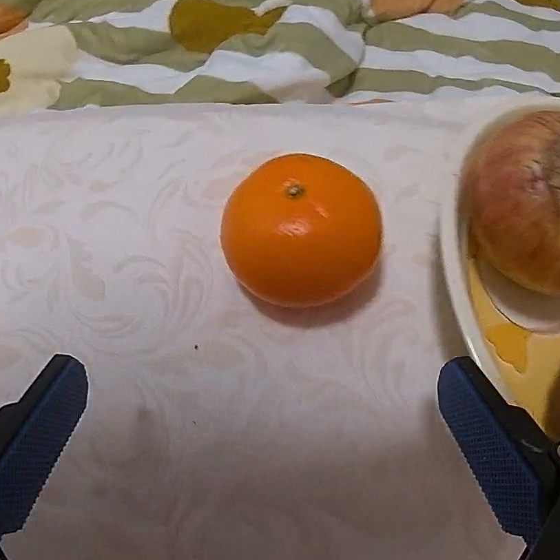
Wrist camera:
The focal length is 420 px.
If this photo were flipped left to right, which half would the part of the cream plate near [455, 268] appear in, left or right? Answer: Left
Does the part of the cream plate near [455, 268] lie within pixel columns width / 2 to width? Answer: Yes
